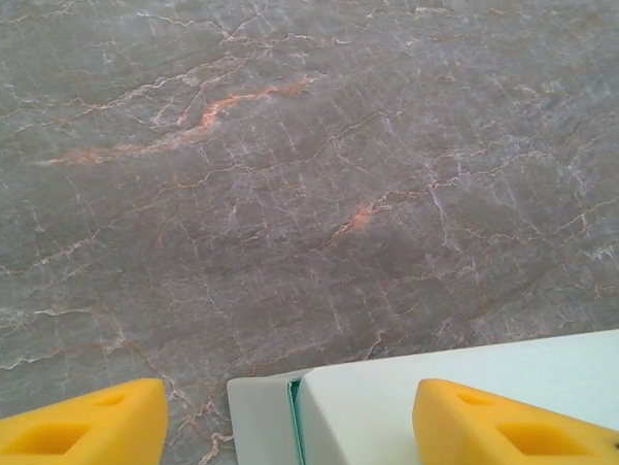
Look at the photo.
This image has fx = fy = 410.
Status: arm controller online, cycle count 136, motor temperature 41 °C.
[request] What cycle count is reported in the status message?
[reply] 136 cycles
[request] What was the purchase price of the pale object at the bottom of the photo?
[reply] The photo cannot show that.
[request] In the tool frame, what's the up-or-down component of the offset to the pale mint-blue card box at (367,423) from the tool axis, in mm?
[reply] In the end effector frame, the vertical misalignment between the approach axis and the pale mint-blue card box at (367,423) is 12 millimeters down.
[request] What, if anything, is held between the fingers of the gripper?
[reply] Nothing is being held.
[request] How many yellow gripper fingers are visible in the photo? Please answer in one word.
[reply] Two
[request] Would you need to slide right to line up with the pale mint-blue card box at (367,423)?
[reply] Yes
